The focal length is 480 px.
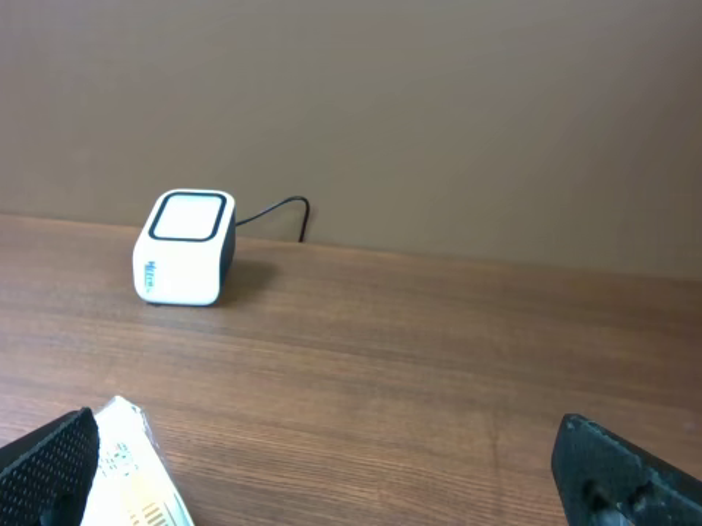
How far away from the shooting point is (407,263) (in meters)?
0.604

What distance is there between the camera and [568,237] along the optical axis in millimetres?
606

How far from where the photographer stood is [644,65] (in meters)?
0.515

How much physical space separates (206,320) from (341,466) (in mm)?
215

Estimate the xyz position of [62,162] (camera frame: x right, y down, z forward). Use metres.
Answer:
(-0.403, -0.140, 0.636)

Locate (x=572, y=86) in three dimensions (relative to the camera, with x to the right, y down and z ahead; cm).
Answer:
(24.3, -19.4, 53.1)

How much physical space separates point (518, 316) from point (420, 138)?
0.235m

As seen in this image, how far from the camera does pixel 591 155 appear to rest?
56.1 centimetres

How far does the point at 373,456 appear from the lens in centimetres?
32.5

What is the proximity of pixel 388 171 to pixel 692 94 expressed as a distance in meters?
0.334

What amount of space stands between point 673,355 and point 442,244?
0.274 m

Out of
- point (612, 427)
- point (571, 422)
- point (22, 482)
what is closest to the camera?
point (22, 482)

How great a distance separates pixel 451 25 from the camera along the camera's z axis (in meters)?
0.516

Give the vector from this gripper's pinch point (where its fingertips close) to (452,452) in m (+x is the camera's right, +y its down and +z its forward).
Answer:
(0.076, 0.098, 0.240)

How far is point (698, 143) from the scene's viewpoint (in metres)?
0.544

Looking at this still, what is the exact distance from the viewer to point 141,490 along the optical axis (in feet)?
0.650

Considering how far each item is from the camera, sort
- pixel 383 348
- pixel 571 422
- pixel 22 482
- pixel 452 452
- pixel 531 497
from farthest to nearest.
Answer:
pixel 383 348, pixel 452 452, pixel 531 497, pixel 571 422, pixel 22 482

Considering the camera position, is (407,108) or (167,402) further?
(407,108)

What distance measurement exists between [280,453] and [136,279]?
25.3 cm

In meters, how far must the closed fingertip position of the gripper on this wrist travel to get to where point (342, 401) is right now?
0.286

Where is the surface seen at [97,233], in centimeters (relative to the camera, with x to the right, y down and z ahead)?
(-35.0, -4.1, 63.4)

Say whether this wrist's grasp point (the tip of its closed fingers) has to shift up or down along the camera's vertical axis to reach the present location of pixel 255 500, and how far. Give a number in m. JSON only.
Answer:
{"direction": "down", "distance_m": 0.111}

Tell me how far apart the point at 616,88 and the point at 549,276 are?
0.223 meters

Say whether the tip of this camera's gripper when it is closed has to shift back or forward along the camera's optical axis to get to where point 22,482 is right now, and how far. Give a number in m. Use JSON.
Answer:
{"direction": "back", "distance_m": 0.025}

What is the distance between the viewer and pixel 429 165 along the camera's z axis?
585 millimetres

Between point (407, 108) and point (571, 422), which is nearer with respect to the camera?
point (571, 422)

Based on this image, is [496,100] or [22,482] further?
[496,100]
